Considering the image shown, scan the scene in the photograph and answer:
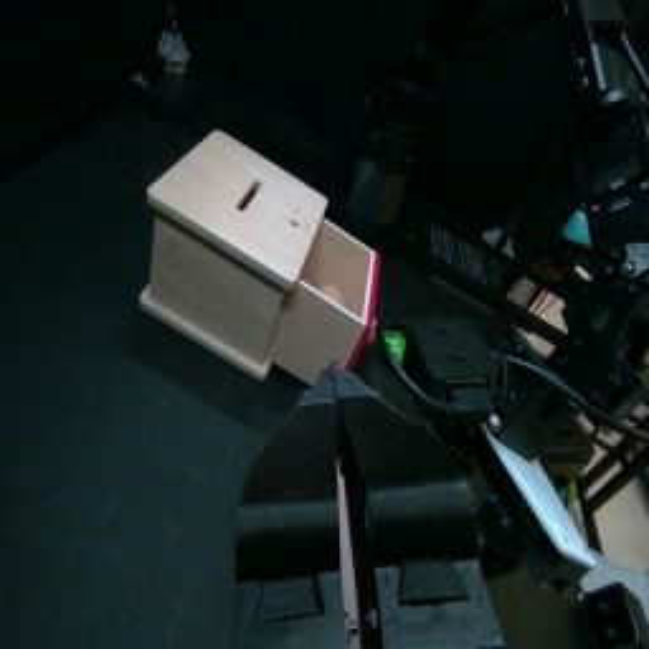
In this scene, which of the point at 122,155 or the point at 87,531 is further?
the point at 122,155

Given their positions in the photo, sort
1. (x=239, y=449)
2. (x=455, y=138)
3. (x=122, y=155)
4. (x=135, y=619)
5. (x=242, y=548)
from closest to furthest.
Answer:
(x=242, y=548) → (x=135, y=619) → (x=239, y=449) → (x=122, y=155) → (x=455, y=138)

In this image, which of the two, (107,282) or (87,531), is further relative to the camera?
(107,282)

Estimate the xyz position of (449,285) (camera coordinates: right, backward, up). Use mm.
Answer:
(221, -708, 57)

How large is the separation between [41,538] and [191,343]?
0.183 metres

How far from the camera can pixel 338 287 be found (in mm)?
491

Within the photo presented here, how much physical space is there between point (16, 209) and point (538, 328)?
79.6 cm

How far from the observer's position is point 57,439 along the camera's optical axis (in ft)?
1.035

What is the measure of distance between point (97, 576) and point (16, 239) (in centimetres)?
28.8

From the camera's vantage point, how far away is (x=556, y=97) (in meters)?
0.764

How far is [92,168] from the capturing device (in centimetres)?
51.2

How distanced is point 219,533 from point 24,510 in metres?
0.138

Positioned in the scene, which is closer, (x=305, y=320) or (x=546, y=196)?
(x=305, y=320)

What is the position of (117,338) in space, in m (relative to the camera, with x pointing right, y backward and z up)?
(-0.205, -0.389, -0.008)

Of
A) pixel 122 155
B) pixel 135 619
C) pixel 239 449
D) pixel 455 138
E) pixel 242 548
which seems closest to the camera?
pixel 242 548

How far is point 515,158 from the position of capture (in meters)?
0.823

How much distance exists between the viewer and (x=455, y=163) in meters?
0.842

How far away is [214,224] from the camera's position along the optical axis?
0.363 m

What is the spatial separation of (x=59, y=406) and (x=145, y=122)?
1.365ft

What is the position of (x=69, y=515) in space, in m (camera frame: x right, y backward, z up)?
(-0.188, -0.289, -0.104)

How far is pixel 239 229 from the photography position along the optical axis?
0.373 metres

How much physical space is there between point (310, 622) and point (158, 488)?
30.9cm

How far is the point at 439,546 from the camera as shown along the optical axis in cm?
6.0
